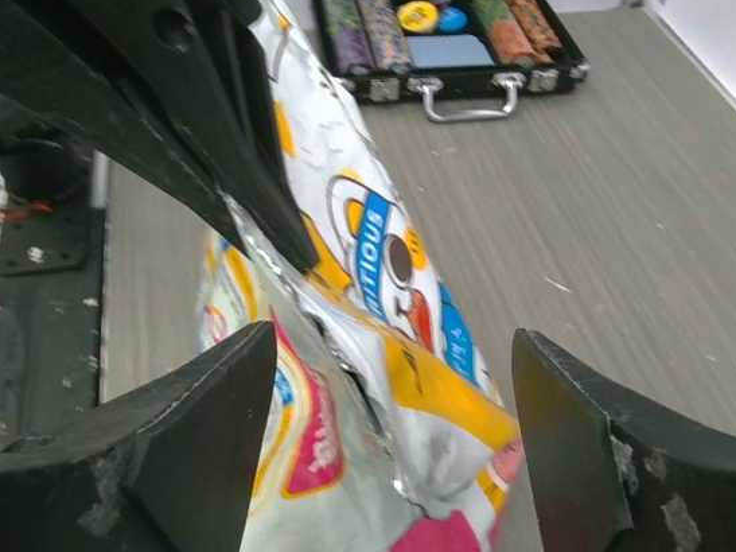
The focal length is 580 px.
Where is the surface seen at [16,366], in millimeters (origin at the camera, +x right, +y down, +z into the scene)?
(-256, 66, 437)

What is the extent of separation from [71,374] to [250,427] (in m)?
0.36

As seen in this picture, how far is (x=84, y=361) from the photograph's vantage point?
44.3 centimetres

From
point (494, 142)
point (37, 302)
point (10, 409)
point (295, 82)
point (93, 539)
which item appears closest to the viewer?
point (93, 539)

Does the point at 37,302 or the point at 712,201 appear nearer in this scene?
the point at 37,302

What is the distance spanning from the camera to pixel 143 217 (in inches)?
20.88

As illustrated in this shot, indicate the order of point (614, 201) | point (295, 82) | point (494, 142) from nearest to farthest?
point (295, 82) < point (614, 201) < point (494, 142)

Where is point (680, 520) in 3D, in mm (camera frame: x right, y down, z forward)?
(33, 26, 59)

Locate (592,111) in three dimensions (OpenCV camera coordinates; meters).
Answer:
(0.258, -0.189, 0.651)

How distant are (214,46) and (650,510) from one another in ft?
0.53

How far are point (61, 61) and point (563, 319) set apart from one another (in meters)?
0.43

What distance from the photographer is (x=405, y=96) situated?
0.63 m

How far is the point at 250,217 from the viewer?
0.17m

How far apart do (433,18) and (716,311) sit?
1.531ft

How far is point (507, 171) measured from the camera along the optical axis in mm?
587

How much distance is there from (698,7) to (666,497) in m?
0.88

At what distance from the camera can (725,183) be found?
1.935 feet

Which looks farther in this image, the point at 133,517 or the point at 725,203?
the point at 725,203

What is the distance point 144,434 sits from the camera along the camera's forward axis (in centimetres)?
8.1

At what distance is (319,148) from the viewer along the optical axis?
240 mm

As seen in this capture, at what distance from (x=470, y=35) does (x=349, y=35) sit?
0.15 meters

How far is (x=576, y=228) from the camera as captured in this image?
54.5cm

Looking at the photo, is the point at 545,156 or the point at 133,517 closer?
the point at 133,517
